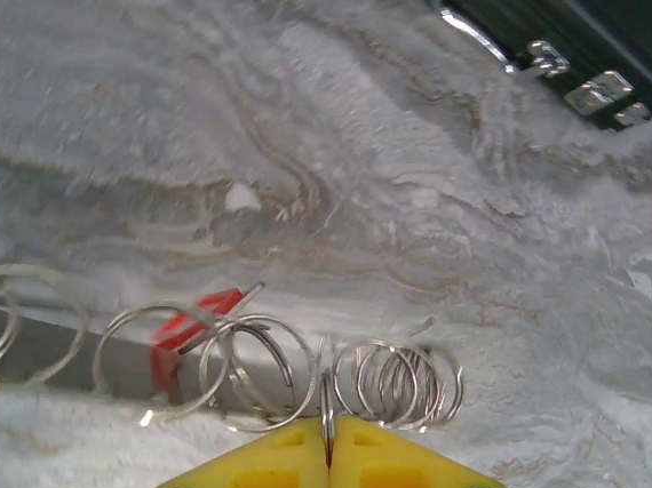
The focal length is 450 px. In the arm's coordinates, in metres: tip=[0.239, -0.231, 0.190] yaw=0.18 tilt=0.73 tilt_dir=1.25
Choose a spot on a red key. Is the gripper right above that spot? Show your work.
Red key: at (166, 360)
Where the gripper would land: (205, 388)
Error right in the image ≈ -0.022 m
Error up in the image ≈ 0.015 m
Image right, in the arm's axes = (cos(yaw), sin(yaw)) = (cos(0.18), sin(0.18)) = (0.984, 0.179)
Image up, in the arm's axes = (-sin(yaw), cos(yaw)) = (-0.179, 0.984)
Move = error right × image right + error up × image up = -0.022 × (0.984, 0.179) + 0.015 × (-0.179, 0.984) = (-0.024, 0.011) m
Target = tip + move = (0.239, -0.231) + (-0.024, 0.011) = (0.215, -0.220) m
Length of the move = √((-0.024)² + 0.011²) = 0.026 m
Lined up (within 0.02 m)? 0.026 ≥ 0.02, so no
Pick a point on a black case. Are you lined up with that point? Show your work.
Black case: at (607, 54)
Where the gripper would land: (205, 388)
Error right in the image ≈ 0.267 m
Error up in the image ≈ 0.233 m
Image right, in the arm's axes = (cos(yaw), sin(yaw)) = (cos(0.18), sin(0.18)) = (0.984, 0.179)
Image up, in the arm's axes = (-sin(yaw), cos(yaw)) = (-0.179, 0.984)
Move = error right × image right + error up × image up = 0.267 × (0.984, 0.179) + 0.233 × (-0.179, 0.984) = (0.221, 0.277) m
Target = tip + move = (0.239, -0.231) + (0.221, 0.277) = (0.460, 0.046) m
Length of the move = √(0.221² + 0.277²) = 0.354 m
Lined up (within 0.02 m)? 0.354 ≥ 0.02, so no
